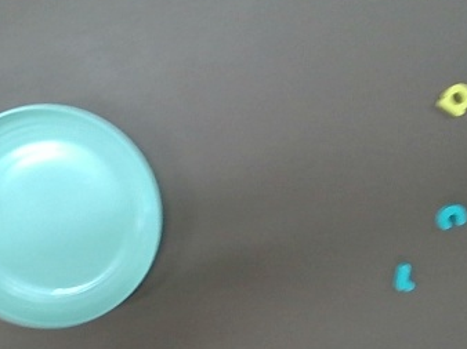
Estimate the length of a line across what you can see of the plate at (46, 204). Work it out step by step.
Actual span ≈ 19.9 cm
Opposite edges: (46, 105), (46, 327)
Span in the image = 327 − 105 = 222 px
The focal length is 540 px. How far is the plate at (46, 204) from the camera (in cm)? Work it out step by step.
Distance = focal length × actual span ÷ span in the image = 540 × 19.9 ÷ 222 = 48.4 cm
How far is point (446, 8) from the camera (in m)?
0.47
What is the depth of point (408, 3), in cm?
46.9
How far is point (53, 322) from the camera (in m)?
0.49
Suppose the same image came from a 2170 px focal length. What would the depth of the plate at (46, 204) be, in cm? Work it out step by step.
Distance = focal length × actual span ÷ span in the image = 2170 × 19.9 ÷ 222 = 194.5 cm
